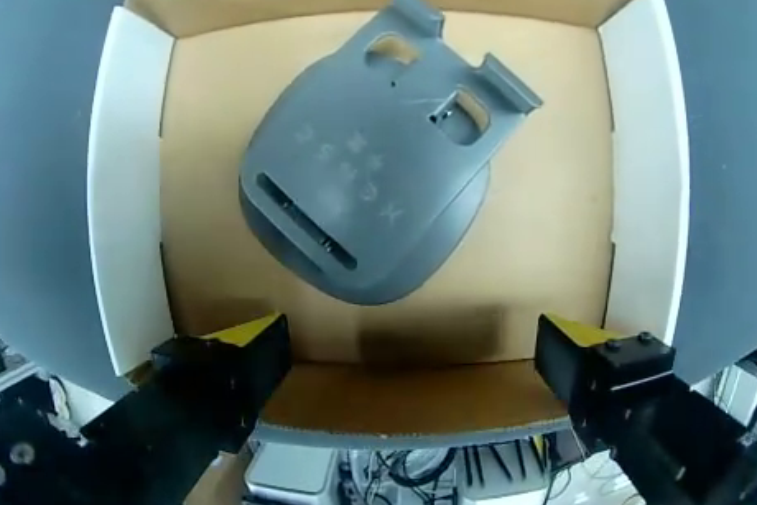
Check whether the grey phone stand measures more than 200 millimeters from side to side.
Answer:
no
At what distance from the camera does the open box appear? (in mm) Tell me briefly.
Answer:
107 millimeters.
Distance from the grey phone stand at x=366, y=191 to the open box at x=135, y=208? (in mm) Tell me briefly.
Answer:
About 98 millimeters, straight-line.
